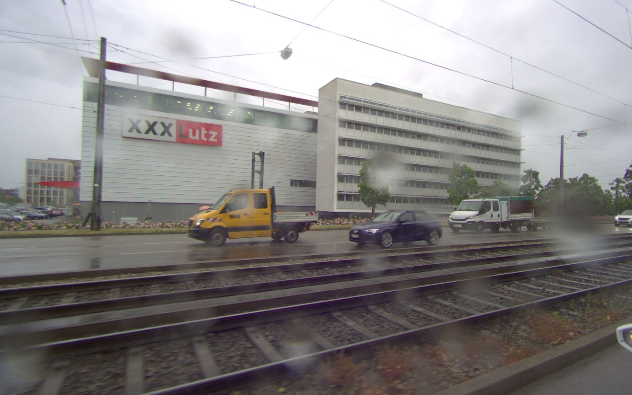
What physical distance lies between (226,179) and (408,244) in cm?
6108

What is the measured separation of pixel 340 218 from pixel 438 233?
18.1 meters

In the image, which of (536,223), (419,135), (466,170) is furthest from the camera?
(419,135)

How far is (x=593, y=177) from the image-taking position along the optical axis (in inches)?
1905

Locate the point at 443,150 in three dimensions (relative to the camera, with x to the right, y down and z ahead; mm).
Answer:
(28950, -10920, 74807)

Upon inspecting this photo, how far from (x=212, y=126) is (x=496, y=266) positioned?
219ft

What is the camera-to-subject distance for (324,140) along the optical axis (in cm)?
6519

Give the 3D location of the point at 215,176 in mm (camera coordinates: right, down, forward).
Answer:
(-21577, -4720, 68144)

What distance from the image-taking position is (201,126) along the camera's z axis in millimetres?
66305

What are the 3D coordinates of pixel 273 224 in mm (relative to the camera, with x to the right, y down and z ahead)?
(-1929, 1014, 14006)

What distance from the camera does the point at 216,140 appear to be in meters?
67.7

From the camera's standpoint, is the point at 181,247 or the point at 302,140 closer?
the point at 181,247

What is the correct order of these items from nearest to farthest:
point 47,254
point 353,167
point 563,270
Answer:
1. point 563,270
2. point 47,254
3. point 353,167

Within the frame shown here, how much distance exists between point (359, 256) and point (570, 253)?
671 centimetres

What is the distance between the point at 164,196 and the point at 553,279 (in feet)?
219

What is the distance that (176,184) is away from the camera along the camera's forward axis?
6458cm

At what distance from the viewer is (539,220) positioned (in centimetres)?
2534

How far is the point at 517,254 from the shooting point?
1020cm

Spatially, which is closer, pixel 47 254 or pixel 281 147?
pixel 47 254

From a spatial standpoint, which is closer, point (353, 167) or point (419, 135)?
point (353, 167)

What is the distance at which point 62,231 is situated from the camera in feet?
59.1

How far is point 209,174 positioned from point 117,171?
53.3ft

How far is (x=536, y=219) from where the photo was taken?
953 inches
